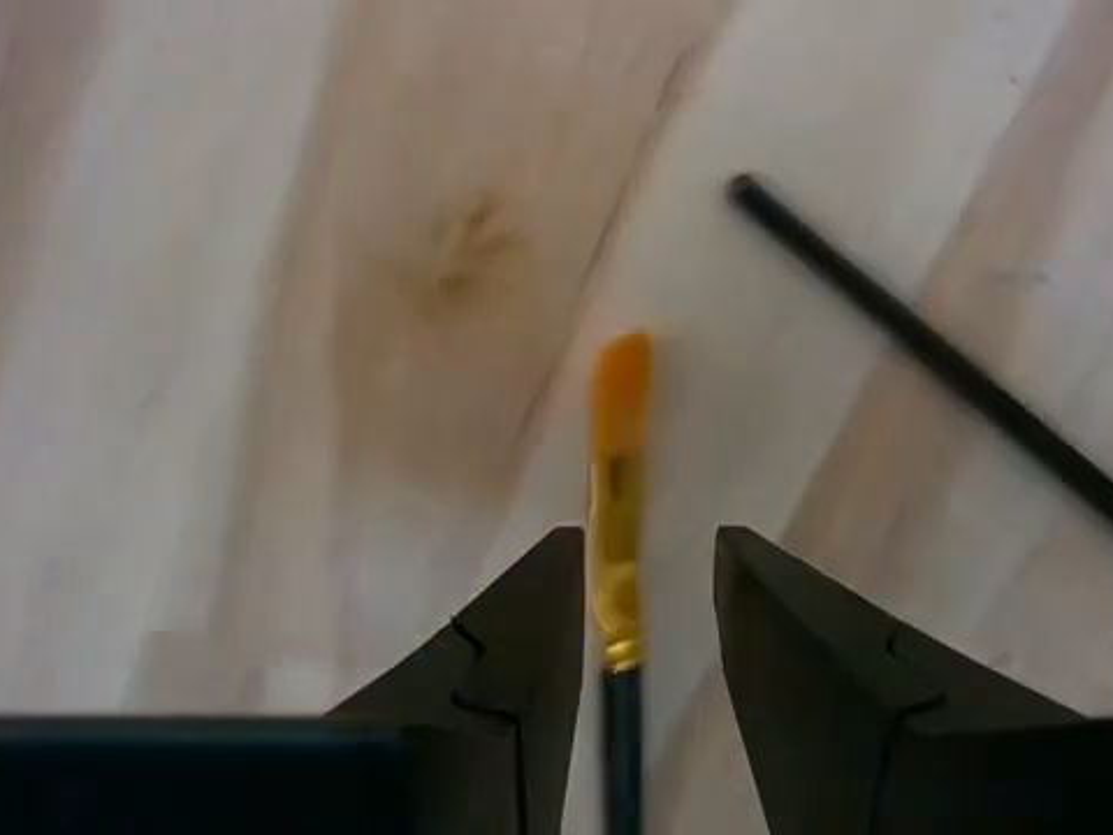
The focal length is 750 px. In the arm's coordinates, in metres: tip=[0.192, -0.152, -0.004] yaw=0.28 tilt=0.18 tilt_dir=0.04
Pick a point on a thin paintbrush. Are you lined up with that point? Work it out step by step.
Thin paintbrush: pixel (622, 369)
Where the gripper would land: (640, 524)
Offset right in the picture: about -0.003 m
Offset up in the picture: about 0.026 m
Picture right, in the arm's axes = (cos(yaw), sin(yaw)) = (cos(0.28), sin(0.28)) = (0.961, 0.276)
Picture up, in the arm's axes = (-sin(yaw), cos(yaw)) = (-0.276, 0.961)
Move = offset right * picture right + offset up * picture up = -0.003 * (0.961, 0.276) + 0.026 * (-0.276, 0.961) = (-0.010, 0.024) m
Target = tip + move = (0.192, -0.152) + (-0.010, 0.024) = (0.182, -0.128) m
Length of the move = sqrt((-0.010)^2 + 0.024^2) = 0.026 m
Lined up (within 0.02 m)? 0.026 >= 0.02, so no
